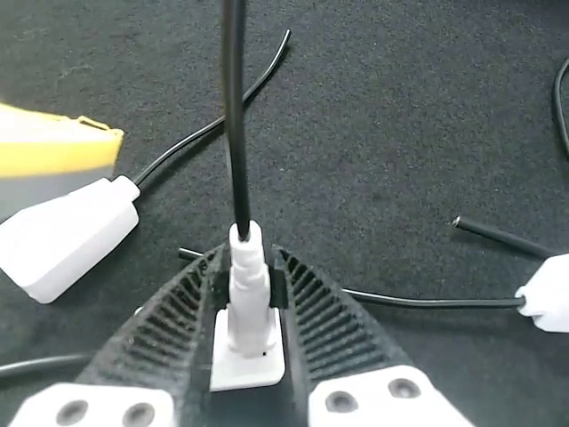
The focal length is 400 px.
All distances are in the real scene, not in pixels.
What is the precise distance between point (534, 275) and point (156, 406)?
0.472 ft

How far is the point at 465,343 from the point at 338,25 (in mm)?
190

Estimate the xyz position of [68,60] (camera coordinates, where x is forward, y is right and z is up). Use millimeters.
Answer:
(220, -115, 80)

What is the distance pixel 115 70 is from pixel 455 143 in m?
0.181

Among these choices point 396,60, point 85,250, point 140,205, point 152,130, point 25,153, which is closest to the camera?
point 25,153

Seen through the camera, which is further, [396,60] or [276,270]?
[396,60]

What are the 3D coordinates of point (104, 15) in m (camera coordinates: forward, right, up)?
(0.242, -0.104, 0.114)

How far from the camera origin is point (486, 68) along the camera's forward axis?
232 mm

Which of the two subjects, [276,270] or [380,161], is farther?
[380,161]

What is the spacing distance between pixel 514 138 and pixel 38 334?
0.230 meters

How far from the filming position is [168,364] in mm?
83

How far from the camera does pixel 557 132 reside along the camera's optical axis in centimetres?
21.0

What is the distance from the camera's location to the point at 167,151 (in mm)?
188

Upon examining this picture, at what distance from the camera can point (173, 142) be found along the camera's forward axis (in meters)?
0.195

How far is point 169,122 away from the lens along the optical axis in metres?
0.201

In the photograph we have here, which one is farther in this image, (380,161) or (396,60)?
(396,60)

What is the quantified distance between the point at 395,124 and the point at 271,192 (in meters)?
0.077

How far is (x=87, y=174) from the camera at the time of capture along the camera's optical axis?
0.300 ft

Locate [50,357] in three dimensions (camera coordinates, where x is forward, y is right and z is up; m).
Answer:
(0.145, -0.082, -0.053)

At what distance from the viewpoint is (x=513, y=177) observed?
19.3cm

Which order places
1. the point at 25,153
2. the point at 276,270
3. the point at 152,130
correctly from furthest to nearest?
the point at 152,130, the point at 276,270, the point at 25,153

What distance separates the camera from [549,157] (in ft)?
0.657
